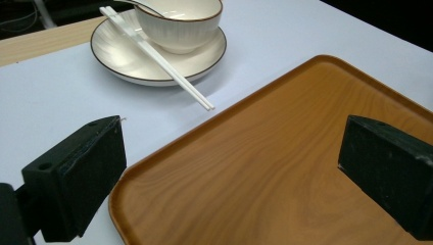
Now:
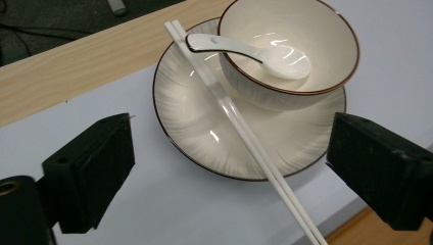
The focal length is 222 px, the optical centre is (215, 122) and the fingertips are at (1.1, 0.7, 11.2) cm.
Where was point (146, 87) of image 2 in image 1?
[87, 52]
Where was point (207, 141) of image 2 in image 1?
[138, 74]
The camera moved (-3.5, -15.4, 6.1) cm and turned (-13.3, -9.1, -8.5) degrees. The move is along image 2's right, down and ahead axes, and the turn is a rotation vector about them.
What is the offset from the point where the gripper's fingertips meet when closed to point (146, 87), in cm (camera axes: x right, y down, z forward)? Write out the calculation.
In image 1: (87, 52)
Lens distortion: small
With the camera's turn undone = (87, 52) rotated by (13.3, 9.1, 8.5) degrees = (135, -19)
Shift in y = -19 − 87 = -106 px
Pixels from centre = -19 − 122 = -141 px
Depth = (focal length × move down − pixels from centre × move ahead) / shift = (222 × (-15.4) − (-141) × 6.1) / (-106) = (-3418.8 − (-860.1)) / (-106) = -2558.7 / (-106) = 24.1 cm
Right of the camera = (x − centre x) × depth / focal length = (146 − 215) × 24.1 / 222 = -7.5 cm
Down from the camera = (y − centre y) × depth / focal length = (87 − 122) × 24.1 / 222 = -3.8 cm
From the fingertips = (right, down, depth) − fingertips = (-7.5, -3.8, 24.1) − (1.1, 0.7, 11.2) = (-8.6, -4.5, 12.9) cm
Between the fingers? no
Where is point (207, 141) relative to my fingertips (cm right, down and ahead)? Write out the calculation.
In image 1: (138, 74)
Lens distortion: small
With the camera's turn undone = (138, 74) rotated by (13.3, 9.1, 8.5) degrees = (183, 10)
Shift in y = 10 − 141 = -131 px
Pixels from centre = 10 − 122 = -112 px
Depth = (focal length × move down − pixels from centre × move ahead) / shift = (222 × (-15.4) − (-112) × 6.1) / (-131) = (-3418.8 − (-683.2)) / (-131) = -2735.6 / (-131) = 20.9 cm
Right of the camera = (x − centre x) × depth / focal length = (207 − 215) × 20.9 / 222 = -0.8 cm
Down from the camera = (y − centre y) × depth / focal length = (141 − 122) × 20.9 / 222 = 1.8 cm
From the fingertips = (right, down, depth) − fingertips = (-0.8, 1.8, 20.9) − (1.1, 0.7, 11.2) = (-1.9, 1.1, 9.7) cm
Between the fingers? no
